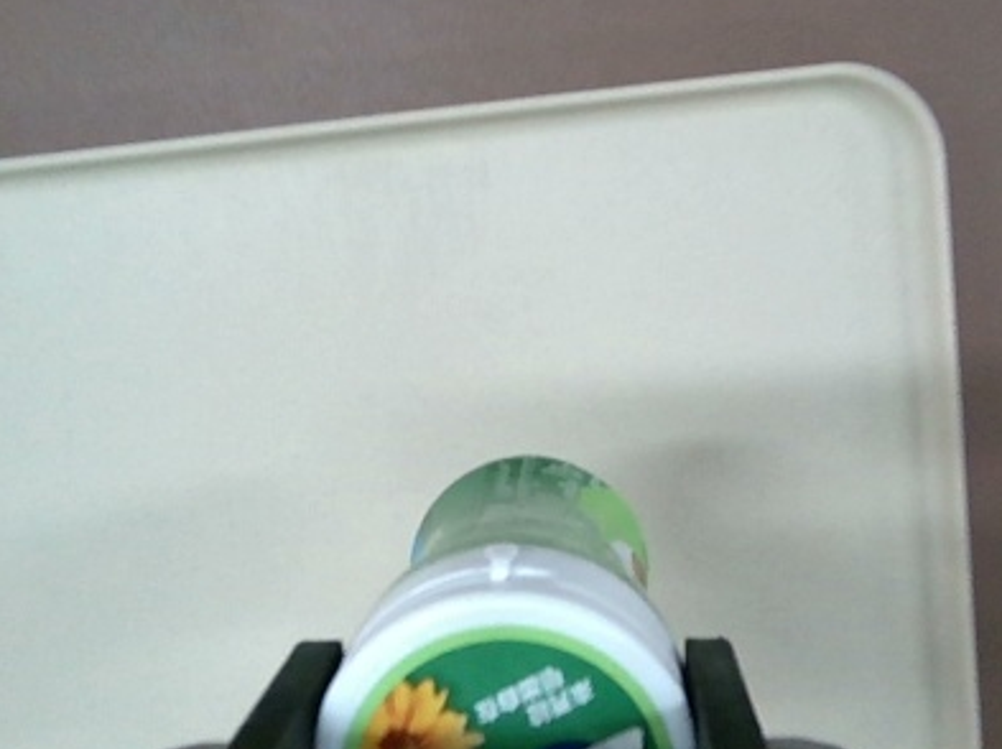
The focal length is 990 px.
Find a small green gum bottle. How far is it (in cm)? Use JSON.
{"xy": [511, 732], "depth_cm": 13.1}
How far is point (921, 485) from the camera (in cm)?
34.1
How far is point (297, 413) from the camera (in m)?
0.337
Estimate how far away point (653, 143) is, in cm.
32.7
